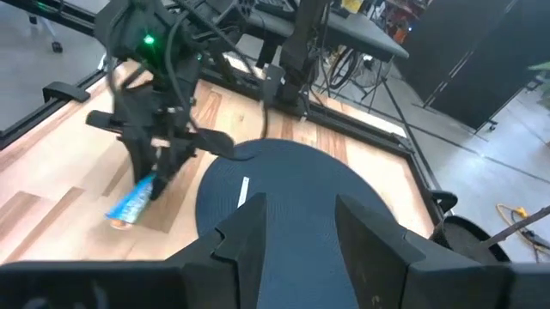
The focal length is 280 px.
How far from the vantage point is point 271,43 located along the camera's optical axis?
0.97m

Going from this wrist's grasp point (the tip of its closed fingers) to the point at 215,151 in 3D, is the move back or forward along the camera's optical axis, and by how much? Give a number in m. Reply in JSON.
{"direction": "forward", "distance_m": 0.224}

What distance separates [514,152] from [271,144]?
480.9cm

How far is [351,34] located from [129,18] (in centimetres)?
87.9

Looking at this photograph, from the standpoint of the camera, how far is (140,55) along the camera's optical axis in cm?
29.3

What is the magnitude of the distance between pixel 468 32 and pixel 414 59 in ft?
3.01

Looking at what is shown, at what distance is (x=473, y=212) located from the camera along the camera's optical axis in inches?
95.42

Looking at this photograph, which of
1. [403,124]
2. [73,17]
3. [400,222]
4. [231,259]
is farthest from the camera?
[403,124]

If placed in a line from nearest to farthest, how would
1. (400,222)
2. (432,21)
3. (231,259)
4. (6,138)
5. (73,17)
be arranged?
(231,259) < (6,138) < (400,222) < (73,17) < (432,21)

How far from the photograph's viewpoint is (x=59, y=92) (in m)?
0.44

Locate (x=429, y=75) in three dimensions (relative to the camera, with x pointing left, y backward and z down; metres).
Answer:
(-2.142, -3.910, -1.155)

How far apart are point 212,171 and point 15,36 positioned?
2236mm

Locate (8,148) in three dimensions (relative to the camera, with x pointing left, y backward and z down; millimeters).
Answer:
(343, -353, -10)

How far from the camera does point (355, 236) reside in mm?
85

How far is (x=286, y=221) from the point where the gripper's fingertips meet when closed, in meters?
0.34

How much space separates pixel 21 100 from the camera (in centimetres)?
145.4

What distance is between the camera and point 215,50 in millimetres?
350

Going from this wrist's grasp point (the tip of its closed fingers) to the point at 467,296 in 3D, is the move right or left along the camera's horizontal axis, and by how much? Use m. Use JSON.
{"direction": "right", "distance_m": 0.019}

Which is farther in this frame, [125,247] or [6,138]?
[6,138]

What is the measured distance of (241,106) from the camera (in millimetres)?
628

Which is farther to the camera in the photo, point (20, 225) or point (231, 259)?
point (20, 225)

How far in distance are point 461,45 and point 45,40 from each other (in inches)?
165.89

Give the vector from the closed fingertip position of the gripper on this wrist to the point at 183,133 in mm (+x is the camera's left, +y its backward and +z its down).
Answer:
(127, -237, -48)

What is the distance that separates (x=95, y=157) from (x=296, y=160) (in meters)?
0.34

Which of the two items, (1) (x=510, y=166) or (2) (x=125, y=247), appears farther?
(1) (x=510, y=166)

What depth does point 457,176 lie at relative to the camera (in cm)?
280.8

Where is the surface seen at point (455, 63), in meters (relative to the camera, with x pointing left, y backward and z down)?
(-2.239, -3.487, -1.173)
